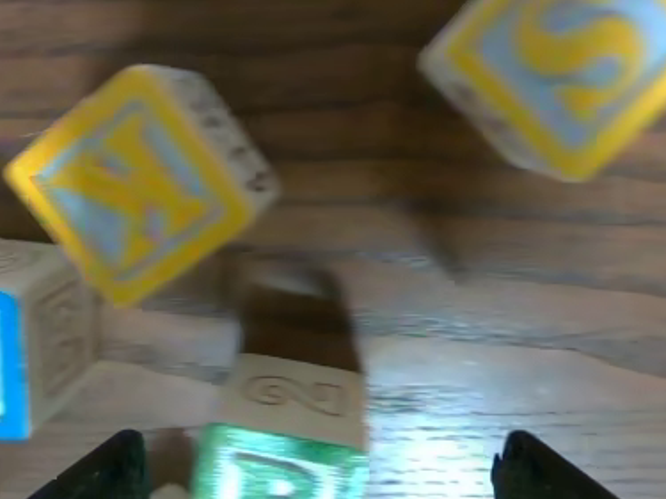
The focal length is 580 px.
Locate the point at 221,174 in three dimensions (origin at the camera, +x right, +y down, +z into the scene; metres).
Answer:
(-0.017, -0.012, 0.089)

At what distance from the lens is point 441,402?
13.1 cm

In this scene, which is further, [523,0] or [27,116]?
[27,116]

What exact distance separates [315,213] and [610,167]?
0.197ft

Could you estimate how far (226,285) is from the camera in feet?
0.415

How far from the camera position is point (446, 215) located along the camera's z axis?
4.76 inches

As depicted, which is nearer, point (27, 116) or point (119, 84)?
point (119, 84)

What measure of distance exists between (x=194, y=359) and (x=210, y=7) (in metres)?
0.075

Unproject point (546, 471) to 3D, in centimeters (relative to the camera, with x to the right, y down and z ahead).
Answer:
(2.9, 3.0, 7.7)

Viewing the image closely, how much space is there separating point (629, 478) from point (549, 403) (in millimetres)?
28

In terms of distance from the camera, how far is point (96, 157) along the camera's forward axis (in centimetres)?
8.9

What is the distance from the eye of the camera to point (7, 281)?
0.331 ft

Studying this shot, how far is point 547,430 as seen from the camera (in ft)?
0.433

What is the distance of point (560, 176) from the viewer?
0.297ft

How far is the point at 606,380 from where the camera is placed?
12.8cm

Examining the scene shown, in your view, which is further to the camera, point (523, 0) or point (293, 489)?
point (293, 489)

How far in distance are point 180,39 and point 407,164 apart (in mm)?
52

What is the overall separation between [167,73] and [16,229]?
5.8cm

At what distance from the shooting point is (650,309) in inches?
4.88

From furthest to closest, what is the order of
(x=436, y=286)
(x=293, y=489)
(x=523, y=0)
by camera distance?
(x=436, y=286) → (x=293, y=489) → (x=523, y=0)

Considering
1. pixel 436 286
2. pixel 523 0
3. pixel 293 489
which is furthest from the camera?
pixel 436 286

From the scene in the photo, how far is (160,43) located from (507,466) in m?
0.100

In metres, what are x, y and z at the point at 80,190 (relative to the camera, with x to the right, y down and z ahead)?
(-0.040, -0.009, 0.091)
